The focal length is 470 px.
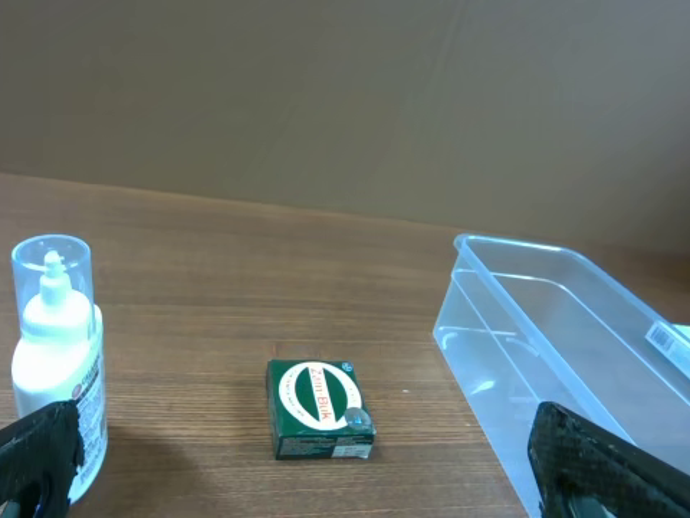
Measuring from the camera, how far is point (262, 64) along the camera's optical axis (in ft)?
1.745

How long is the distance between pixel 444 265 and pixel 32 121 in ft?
1.681

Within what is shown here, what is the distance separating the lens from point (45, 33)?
467mm

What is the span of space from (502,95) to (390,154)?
161 millimetres

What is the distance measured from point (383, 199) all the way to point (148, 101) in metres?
0.326

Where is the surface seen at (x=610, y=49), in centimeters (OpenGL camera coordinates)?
(33.6, 26.6, -61.6)

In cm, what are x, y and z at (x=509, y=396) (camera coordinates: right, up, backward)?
(11.1, -9.4, -32.6)

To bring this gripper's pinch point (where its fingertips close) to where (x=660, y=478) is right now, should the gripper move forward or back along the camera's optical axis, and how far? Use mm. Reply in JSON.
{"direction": "back", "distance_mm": 28}

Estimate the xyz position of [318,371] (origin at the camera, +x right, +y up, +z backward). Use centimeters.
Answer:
(-1.9, -7.8, -32.3)

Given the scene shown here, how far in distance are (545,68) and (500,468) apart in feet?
1.644

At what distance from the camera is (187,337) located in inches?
14.13

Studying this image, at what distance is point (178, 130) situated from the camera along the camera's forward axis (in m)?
0.548

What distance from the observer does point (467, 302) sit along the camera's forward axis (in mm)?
392

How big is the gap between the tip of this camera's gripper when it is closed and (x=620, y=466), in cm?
5.4

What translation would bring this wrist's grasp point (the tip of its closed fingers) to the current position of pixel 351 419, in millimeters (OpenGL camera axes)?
(12, -67, -200)

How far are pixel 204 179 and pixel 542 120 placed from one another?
45.8cm

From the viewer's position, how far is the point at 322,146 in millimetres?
600

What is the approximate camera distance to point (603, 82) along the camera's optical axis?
2.094 feet

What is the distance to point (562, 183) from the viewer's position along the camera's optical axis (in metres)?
0.711

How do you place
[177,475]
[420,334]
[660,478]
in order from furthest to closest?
1. [420,334]
2. [177,475]
3. [660,478]

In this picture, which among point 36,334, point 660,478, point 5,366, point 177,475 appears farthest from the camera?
point 5,366

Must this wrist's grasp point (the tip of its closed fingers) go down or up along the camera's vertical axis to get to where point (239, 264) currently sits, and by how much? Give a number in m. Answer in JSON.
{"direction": "up", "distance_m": 0.029}

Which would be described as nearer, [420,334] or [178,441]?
[178,441]

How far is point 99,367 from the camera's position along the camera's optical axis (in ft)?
0.689

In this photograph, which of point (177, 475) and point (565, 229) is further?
point (565, 229)

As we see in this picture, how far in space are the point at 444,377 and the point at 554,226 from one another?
0.456m

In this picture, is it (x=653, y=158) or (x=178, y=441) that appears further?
(x=653, y=158)
